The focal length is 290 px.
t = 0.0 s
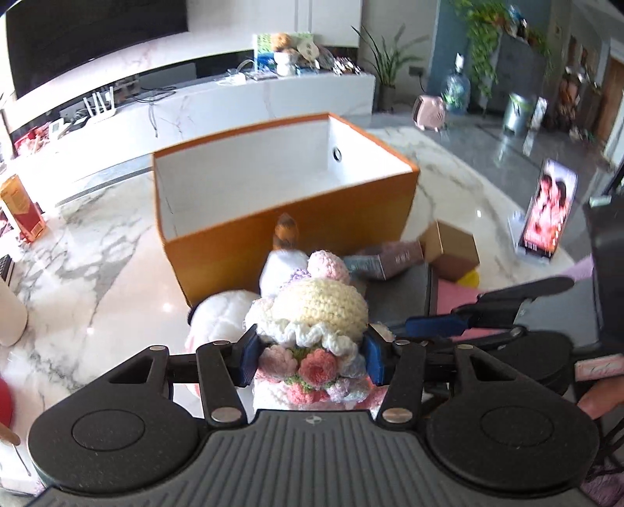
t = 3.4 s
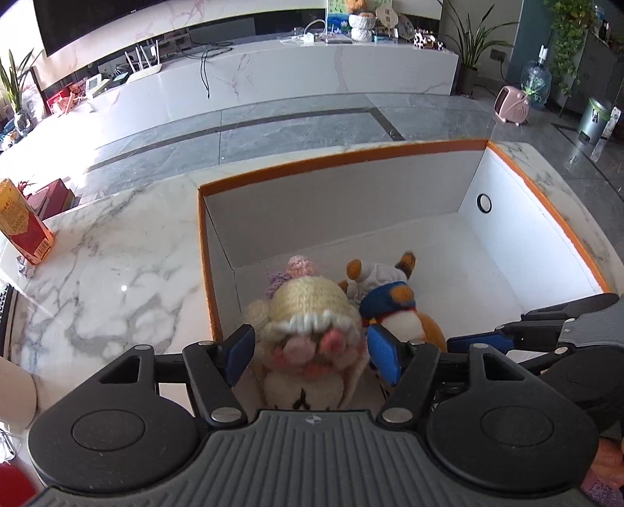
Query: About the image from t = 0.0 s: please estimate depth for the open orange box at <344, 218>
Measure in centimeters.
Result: 31.4
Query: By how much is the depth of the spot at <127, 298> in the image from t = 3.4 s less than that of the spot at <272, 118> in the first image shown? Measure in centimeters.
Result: 136.3
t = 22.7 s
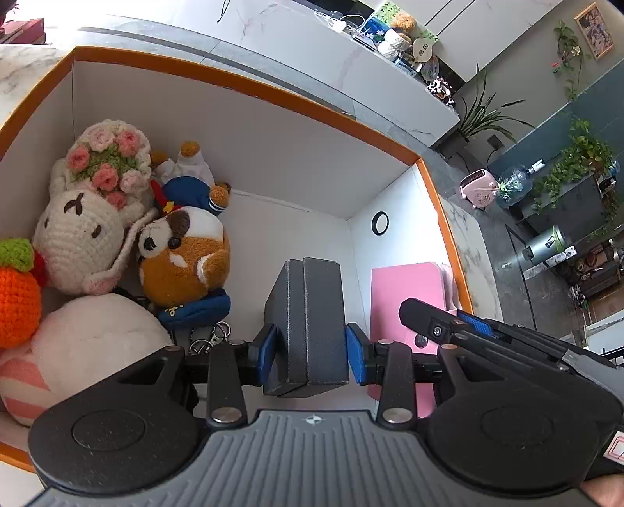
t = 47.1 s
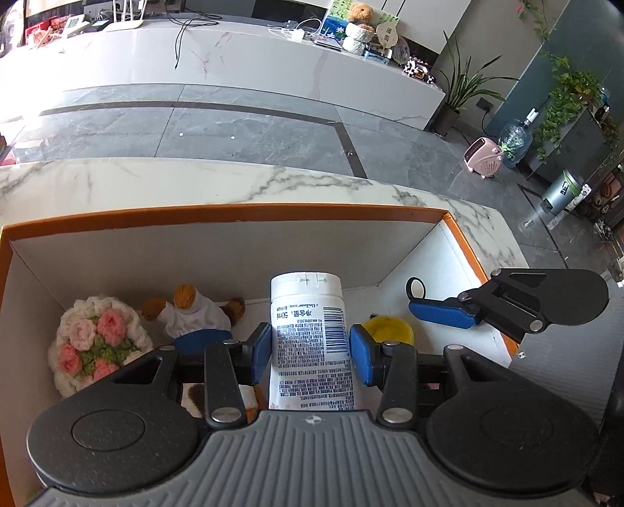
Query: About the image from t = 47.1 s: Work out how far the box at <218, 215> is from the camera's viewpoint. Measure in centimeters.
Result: 14.4
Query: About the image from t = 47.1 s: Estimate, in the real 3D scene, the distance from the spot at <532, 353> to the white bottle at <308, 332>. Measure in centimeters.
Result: 10.7
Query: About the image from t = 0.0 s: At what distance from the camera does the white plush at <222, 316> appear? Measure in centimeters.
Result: 23.7
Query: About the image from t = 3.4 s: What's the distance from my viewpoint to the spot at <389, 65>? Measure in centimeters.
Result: 131.2
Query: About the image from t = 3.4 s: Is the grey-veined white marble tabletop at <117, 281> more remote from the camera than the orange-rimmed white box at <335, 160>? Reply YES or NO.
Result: YES
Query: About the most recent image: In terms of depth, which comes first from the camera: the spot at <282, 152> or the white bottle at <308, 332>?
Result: white bottle at <308, 332>
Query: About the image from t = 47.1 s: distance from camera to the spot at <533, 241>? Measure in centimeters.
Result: 143.9
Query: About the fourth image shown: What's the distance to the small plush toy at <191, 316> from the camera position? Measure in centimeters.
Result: 16.7
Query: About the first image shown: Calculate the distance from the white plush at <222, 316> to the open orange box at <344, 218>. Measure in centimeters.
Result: 16.5
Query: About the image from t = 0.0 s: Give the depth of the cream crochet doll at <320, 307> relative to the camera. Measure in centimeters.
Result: 12.4
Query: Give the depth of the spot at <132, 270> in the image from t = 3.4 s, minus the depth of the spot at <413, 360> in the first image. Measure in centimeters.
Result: 22.2
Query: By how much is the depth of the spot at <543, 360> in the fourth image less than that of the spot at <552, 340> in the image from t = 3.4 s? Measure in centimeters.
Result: 5.1
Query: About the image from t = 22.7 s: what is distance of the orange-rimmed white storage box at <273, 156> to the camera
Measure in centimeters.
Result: 22.7
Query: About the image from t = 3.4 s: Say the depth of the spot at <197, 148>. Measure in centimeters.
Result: 114.3
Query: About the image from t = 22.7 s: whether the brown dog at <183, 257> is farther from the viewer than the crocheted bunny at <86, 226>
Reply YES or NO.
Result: YES
